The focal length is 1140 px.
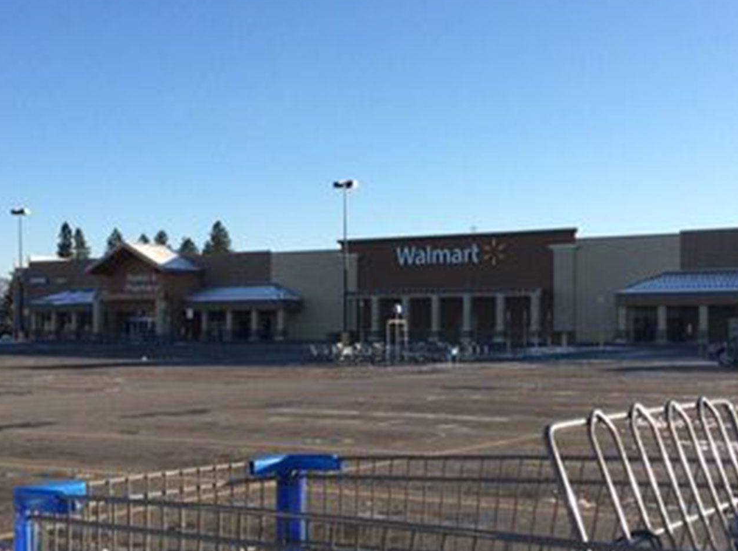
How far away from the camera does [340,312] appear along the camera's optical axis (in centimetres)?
7706

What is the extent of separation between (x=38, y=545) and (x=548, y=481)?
1.68 meters

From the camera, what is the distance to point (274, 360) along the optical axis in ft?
155

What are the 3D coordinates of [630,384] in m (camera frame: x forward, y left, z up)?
(27.74, -6.42, -2.67)

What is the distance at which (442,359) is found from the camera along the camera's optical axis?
4806cm

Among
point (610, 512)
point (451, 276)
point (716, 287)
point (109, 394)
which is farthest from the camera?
point (451, 276)

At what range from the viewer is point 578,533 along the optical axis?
2.73 metres

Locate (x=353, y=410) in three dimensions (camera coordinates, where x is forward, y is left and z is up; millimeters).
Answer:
(19939, 267, -2374)

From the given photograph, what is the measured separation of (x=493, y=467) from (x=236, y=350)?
50.7 metres

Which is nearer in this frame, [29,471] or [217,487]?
[217,487]

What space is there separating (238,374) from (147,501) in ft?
103

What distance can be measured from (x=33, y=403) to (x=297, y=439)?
904 centimetres

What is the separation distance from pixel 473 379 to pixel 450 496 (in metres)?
22.6

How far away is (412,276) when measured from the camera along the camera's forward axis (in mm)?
73578

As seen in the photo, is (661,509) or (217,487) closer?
(661,509)

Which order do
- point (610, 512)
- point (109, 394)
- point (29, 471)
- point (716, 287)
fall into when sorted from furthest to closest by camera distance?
1. point (716, 287)
2. point (109, 394)
3. point (29, 471)
4. point (610, 512)

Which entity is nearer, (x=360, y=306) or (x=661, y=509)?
(x=661, y=509)

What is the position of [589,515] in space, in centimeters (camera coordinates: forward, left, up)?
(827, -163, -176)

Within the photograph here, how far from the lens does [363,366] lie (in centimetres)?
4255

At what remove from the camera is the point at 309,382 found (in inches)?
1180

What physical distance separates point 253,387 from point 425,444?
13.4 metres

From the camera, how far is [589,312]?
222 feet

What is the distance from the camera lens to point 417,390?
26.4 m
